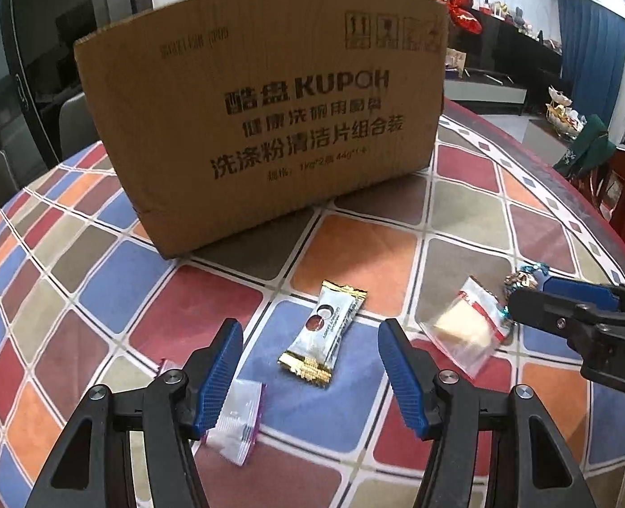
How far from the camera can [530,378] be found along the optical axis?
0.354 ft

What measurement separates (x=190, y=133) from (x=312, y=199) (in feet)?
0.310

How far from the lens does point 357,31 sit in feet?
0.371

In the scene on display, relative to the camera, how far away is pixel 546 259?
15.8cm

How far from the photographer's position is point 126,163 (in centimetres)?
11.0

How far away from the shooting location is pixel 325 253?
17.4cm

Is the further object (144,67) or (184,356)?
(184,356)

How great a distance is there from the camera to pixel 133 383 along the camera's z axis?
0.118 meters

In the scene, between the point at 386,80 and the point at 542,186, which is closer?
the point at 386,80

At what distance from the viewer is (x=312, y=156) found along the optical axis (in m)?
0.162

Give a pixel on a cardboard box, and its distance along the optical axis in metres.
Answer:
[264, 127], 0.136 metres

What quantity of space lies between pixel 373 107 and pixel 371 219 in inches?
3.06

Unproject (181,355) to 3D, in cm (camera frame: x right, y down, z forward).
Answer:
(-7.2, 5.5, 13.2)

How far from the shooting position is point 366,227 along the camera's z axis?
0.187 metres

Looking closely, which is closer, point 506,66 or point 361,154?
point 361,154

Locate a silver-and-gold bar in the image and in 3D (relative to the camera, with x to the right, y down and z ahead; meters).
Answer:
(323, 333), at (0.005, 0.038, 0.129)

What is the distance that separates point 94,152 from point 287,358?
47.6cm

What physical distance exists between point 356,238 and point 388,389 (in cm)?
9.8

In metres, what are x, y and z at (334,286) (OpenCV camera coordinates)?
(0.012, 0.018, 0.153)
